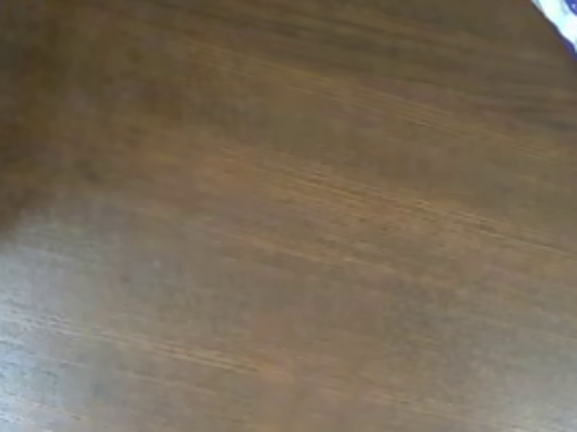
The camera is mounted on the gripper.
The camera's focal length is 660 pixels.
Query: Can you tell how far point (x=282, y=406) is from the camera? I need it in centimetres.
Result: Looks like 36.6 centimetres.
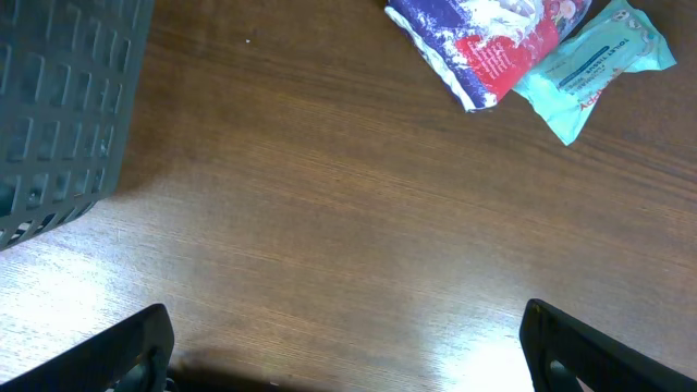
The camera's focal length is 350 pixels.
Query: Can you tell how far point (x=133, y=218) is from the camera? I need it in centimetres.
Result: Looks like 35.6 centimetres.
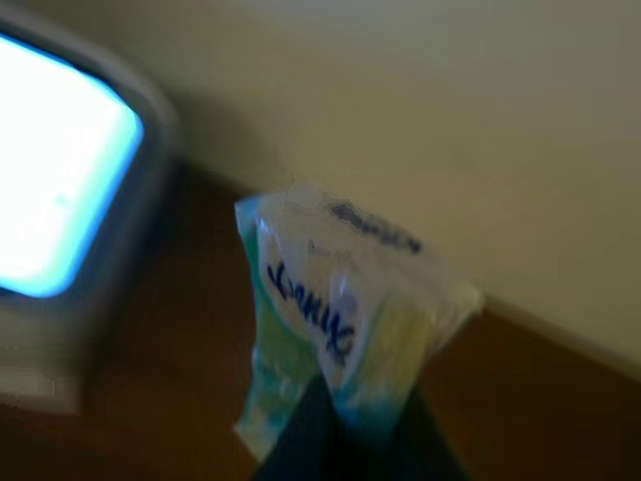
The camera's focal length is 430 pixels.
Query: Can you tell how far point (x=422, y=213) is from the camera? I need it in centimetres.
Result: Looks like 24.0 centimetres.
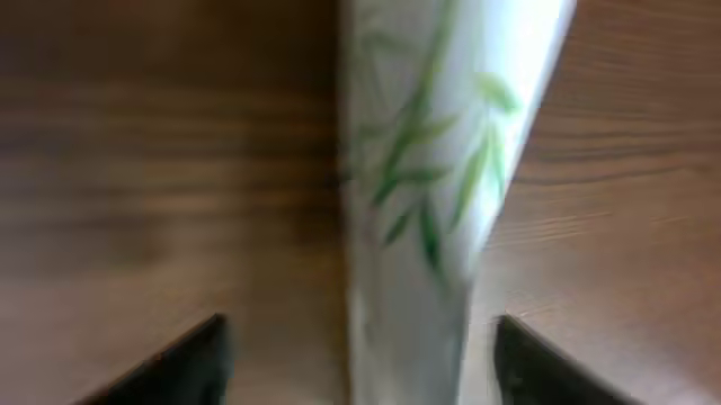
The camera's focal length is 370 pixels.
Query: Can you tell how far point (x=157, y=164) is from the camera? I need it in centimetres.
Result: Looks like 9.8 centimetres.
